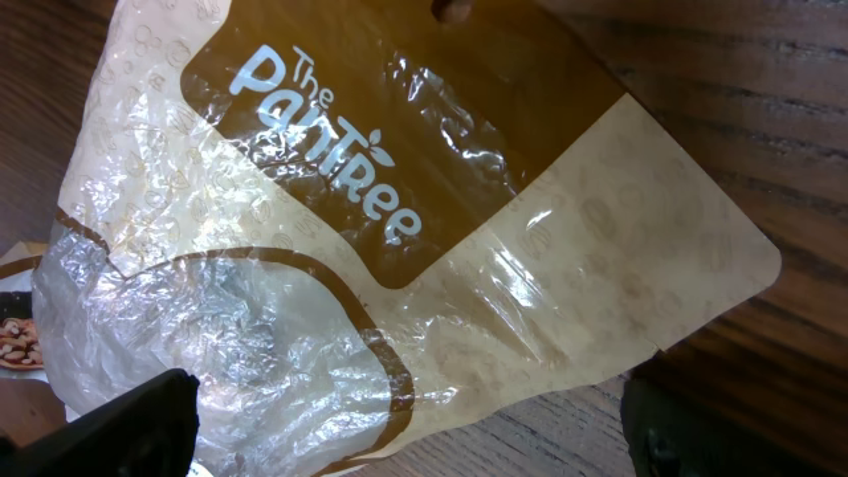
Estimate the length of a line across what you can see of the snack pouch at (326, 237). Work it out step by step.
Actual size ≈ 17.1 cm
Edge pixels: (52, 237), (765, 237)
Size in the image = 765 − 52 = 713 px
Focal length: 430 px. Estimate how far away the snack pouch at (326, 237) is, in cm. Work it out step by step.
Distance from the camera = focal length × actual size ÷ size in the image = 430 × 17.1 ÷ 713 = 10.3 cm
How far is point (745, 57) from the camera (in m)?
0.073
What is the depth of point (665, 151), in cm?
8.2
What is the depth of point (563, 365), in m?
0.098
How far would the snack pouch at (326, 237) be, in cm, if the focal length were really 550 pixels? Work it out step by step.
Distance from the camera = focal length × actual size ÷ size in the image = 550 × 17.1 ÷ 713 = 13.2 cm
